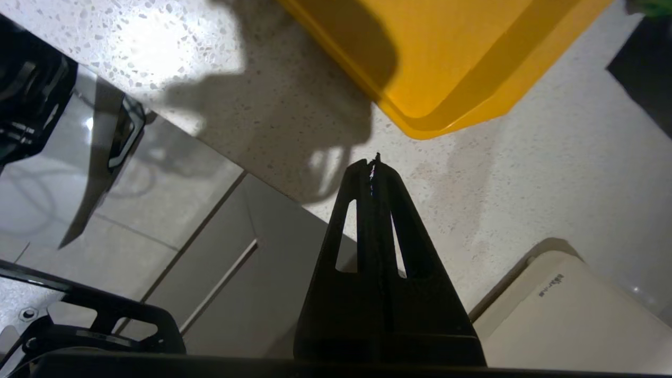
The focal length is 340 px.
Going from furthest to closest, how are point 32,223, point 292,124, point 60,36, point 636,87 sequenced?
point 32,223 → point 636,87 → point 292,124 → point 60,36

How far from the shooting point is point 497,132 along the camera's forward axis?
1.050 ft

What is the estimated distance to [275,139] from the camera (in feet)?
0.820

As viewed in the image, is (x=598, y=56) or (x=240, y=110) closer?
(x=240, y=110)

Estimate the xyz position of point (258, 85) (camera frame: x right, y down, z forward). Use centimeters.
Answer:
(-5.2, -6.9, 22.9)

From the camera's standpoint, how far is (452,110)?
0.902 ft

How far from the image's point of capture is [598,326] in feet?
1.089

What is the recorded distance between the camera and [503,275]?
16.56 inches

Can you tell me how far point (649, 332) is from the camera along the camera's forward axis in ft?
1.017

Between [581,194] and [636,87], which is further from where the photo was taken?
[581,194]

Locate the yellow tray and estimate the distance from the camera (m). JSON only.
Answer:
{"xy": [447, 61], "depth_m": 0.269}

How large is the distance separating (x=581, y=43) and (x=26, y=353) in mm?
511

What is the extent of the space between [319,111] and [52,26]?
0.518ft

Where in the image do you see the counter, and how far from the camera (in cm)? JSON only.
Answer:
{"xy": [553, 173], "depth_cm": 37.1}

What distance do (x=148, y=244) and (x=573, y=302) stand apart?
1.053m

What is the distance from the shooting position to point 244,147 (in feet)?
0.805

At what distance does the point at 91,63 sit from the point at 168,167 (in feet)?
2.718

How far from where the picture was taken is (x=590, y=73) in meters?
0.326

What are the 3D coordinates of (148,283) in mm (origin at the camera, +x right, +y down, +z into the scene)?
(-589, 296, 1071)
